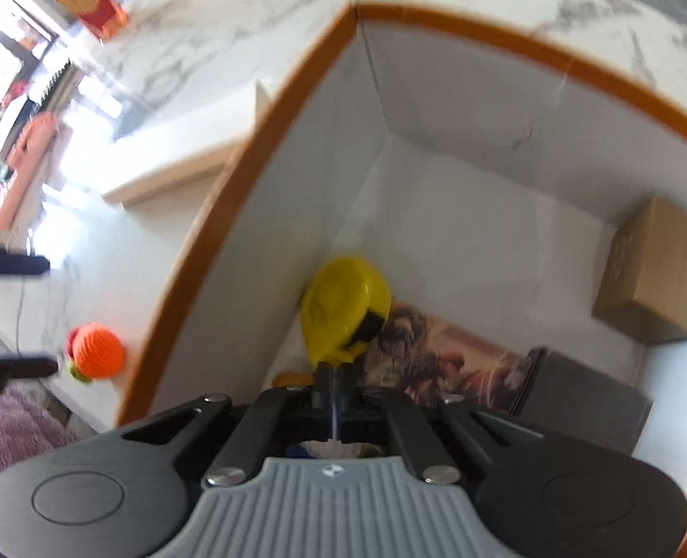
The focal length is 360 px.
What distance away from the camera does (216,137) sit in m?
0.226

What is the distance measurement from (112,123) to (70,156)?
3.05 inches

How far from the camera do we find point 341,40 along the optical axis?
0.397 ft

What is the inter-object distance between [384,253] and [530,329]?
93 mm

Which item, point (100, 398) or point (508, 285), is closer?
point (508, 285)

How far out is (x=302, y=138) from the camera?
0.431 feet

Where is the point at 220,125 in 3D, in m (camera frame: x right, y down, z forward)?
(-0.086, -0.107, 0.228)

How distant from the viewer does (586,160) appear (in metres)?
0.142

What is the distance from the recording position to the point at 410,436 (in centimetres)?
7.2

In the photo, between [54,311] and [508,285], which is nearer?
[508,285]

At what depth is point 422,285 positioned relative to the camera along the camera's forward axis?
197 millimetres

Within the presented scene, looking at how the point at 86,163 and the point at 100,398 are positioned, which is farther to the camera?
the point at 86,163

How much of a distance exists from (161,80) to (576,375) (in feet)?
1.414

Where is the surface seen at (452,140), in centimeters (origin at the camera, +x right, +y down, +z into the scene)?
(6.2, -7.9, 19.0)

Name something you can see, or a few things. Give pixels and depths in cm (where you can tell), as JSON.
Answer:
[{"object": "flat picture card", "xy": [443, 350], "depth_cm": 17.7}, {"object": "yellow toy", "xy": [343, 311]}, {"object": "orange knitted ball", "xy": [97, 350], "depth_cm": 21.7}, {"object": "grey box", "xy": [585, 394], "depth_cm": 14.3}]

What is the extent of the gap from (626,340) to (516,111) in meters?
0.141

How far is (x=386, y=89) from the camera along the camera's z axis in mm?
170

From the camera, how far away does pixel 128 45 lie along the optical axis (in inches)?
14.02
